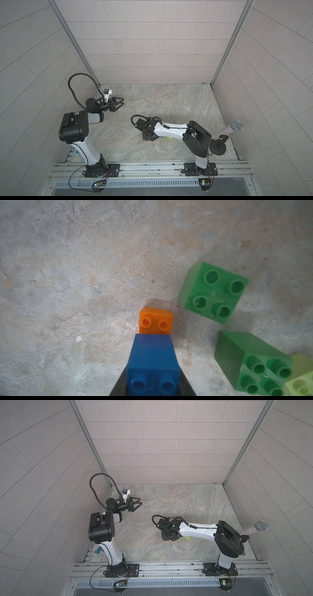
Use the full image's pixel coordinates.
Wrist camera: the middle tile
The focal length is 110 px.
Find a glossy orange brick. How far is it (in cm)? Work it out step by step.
Position in the image: (156, 321)
Edge pixels: (139, 320), (172, 322)
Size in the image = sqrt((172 - 139)^2 + (322 - 320)^2) = 33 px
True size ≈ 3.1 cm
Depth = focal length * true size / size in the image = 110 * 3.1 / 33 = 10.3 cm
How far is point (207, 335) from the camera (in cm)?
11.9
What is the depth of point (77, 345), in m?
0.14
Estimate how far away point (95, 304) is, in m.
0.13
